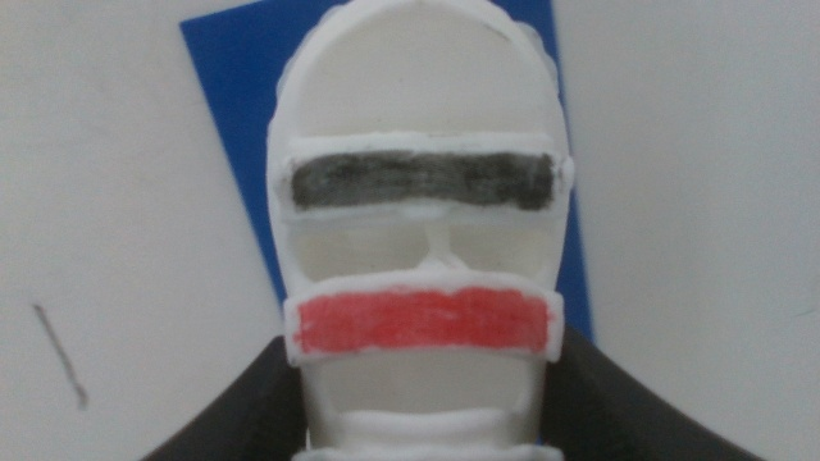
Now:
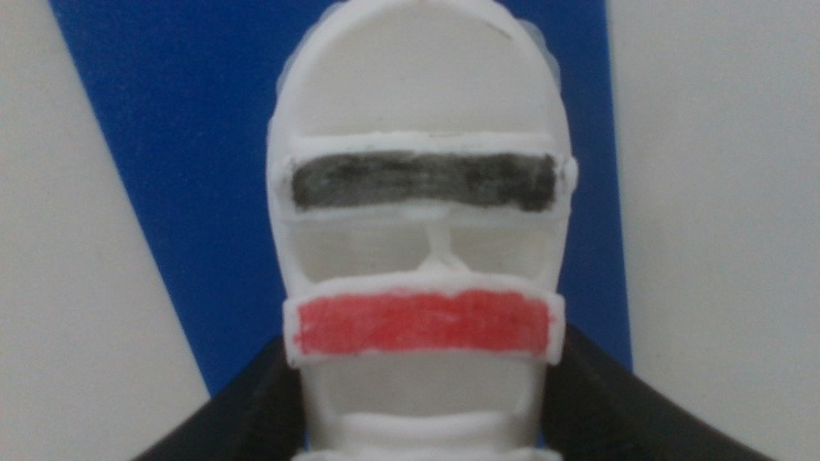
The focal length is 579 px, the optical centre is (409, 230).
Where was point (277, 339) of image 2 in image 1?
on the gripper
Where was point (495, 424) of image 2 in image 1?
moved
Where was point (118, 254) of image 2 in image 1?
[229, 235]
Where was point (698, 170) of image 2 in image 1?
[636, 155]
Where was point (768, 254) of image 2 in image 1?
[697, 214]
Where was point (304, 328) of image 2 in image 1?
moved
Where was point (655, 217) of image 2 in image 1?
[608, 190]
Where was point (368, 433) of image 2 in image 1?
moved
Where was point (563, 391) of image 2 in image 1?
on the gripper
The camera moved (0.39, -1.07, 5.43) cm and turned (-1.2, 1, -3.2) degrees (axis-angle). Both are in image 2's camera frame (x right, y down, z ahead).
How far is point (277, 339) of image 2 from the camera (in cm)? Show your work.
Match in image 1: it moves with the camera, so can't triangulate
Depth ~ 11.8 cm
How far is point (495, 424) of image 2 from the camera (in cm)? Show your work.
Match in image 1: it moved, so can't triangulate
Depth ~ 9.2 cm
